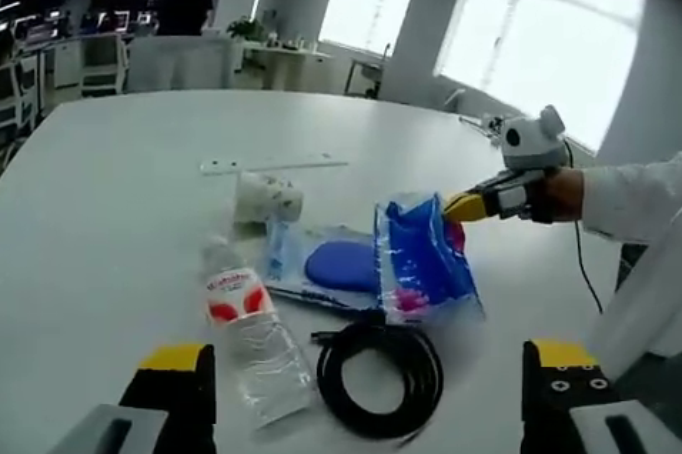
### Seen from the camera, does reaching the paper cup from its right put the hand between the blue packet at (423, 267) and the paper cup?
yes

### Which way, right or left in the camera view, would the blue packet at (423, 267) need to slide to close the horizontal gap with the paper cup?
left

